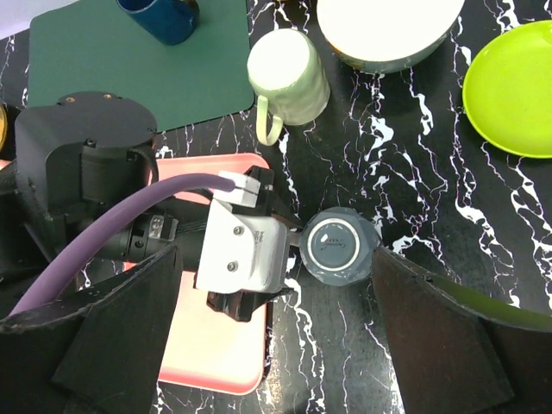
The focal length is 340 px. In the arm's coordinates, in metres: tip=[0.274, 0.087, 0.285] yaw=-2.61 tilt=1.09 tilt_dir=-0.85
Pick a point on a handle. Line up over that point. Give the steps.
Handle: pixel (274, 133)
Where the gripper would land: (339, 264)
Offset right in the picture: about -0.093 m
Offset up in the picture: about 0.172 m
Picture right, in the arm's axes = (cos(yaw), sin(yaw)) = (cos(-2.61), sin(-2.61)) = (-0.862, -0.507)
Picture up, in the arm's axes = (-sin(yaw), cos(yaw)) = (0.507, -0.862)
Move = offset right * picture right + offset up * picture up = -0.093 * (-0.862, -0.507) + 0.172 * (0.507, -0.862) = (0.167, -0.101) m
New position = tip + move = (0.274, 0.087) + (0.167, -0.101) = (0.441, -0.014) m
Length of the move = sqrt(0.167^2 + (-0.101)^2) = 0.195 m
Lined up to begin with (within 0.02 m)? 0.195 >= 0.02, so no
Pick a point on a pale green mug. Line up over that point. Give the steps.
Pale green mug: pixel (286, 73)
Where the gripper would land: (339, 264)
Offset right in the picture: about -0.051 m
Offset up in the picture: about 0.205 m
Picture right, in the arm's axes = (cos(yaw), sin(yaw)) = (cos(-2.61), sin(-2.61)) = (-0.862, -0.507)
Picture up, in the arm's axes = (-sin(yaw), cos(yaw)) = (0.507, -0.862)
Move = offset right * picture right + offset up * picture up = -0.051 * (-0.862, -0.507) + 0.205 * (0.507, -0.862) = (0.148, -0.151) m
New position = tip + move = (0.274, 0.087) + (0.148, -0.151) = (0.422, -0.064) m
Length of the move = sqrt(0.148^2 + (-0.151)^2) = 0.211 m
Lined up to begin with (within 0.02 m)? 0.211 >= 0.02, so no
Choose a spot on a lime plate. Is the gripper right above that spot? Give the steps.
Lime plate: pixel (506, 90)
Where the gripper would land: (339, 264)
Offset right in the picture: about 0.176 m
Offset up in the picture: about 0.189 m
Picture right, in the arm's axes = (cos(yaw), sin(yaw)) = (cos(-2.61), sin(-2.61)) = (-0.862, -0.507)
Picture up, in the arm's axes = (-sin(yaw), cos(yaw)) = (0.507, -0.862)
Move = offset right * picture right + offset up * picture up = 0.176 * (-0.862, -0.507) + 0.189 * (0.507, -0.862) = (-0.056, -0.252) m
New position = tip + move = (0.274, 0.087) + (-0.056, -0.252) = (0.218, -0.165) m
Length of the move = sqrt((-0.056)^2 + (-0.252)^2) = 0.258 m
Lined up (within 0.02 m)? 0.258 >= 0.02, so no
